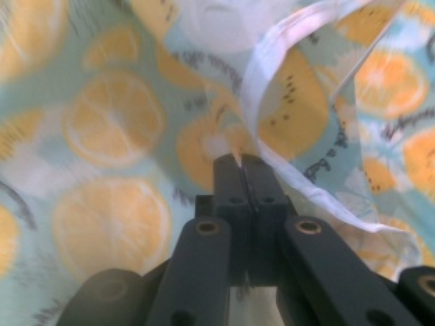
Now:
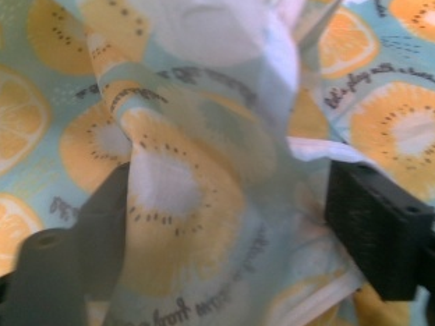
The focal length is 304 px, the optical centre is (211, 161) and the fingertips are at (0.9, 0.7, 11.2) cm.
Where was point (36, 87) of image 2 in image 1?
[156, 95]
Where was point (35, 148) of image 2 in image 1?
[157, 147]
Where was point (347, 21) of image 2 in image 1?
[401, 67]
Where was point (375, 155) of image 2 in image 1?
[420, 180]
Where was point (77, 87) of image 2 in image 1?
[184, 98]
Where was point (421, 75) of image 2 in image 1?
out of view
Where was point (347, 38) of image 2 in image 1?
[400, 83]
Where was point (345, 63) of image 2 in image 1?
[396, 108]
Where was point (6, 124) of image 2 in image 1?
[132, 122]
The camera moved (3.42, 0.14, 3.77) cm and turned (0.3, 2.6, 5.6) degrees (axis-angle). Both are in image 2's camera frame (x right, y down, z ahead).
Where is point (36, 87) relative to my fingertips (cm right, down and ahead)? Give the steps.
Match in image 1: (156, 95)
Lens distortion: small
Corrected for the turn = (156, 95) rotated by (-0.3, -2.6, -5.6) degrees = (136, 102)
Shift in x = 136 - 36 = 100 px
Pixels from centre = 136 - 211 = -75 px
Depth = (focal length * move right - pixels from centre * move ahead) / shift = (304 * 3.42 - (-75) * 3.77) / 100 = (1039.68 - (-282.75)) / 100 = 1322.43 / 100 = 13.2 cm
Right of the camera = (x - centre x) * depth / focal length = (36 - 211) * 13.2 / 304 = -7.6 cm
Down from the camera = (y - centre y) * depth / focal length = (87 - 161) * 13.2 / 304 = -3.2 cm
Offset = (right, down, depth) - fingertips = (-7.6, -3.2, 13.2) - (0.9, 0.7, 11.2) = (-8.5, -3.9, 2.0) cm
If I closed now, would that point be between the fingertips? no
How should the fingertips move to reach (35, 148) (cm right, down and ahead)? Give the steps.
Match in image 1: (157, 147)
Lens distortion: small
Corrected for the turn = (157, 147) rotated by (-0.3, -2.6, -5.6) degrees = (142, 155)
Shift in x = 142 - 35 = 107 px
Pixels from centre = 142 - 211 = -69 px
Depth = (focal length * move right - pixels from centre * move ahead) / shift = (304 * 3.42 - (-69) * 3.77) / 107 = (1039.68 - (-260.13)) / 107 = 1299.81 / 107 = 12.1 cm
Right of the camera = (x - centre x) * depth / focal length = (35 - 211) * 12.1 / 304 = -7.0 cm
Down from the camera = (y - centre y) * depth / focal length = (148 - 161) * 12.1 / 304 = -0.5 cm
Offset = (right, down, depth) - fingertips = (-7.0, -0.5, 12.1) - (0.9, 0.7, 11.2) = (-7.9, -1.2, 0.9) cm
If I closed now, would that point be between the fingertips? no
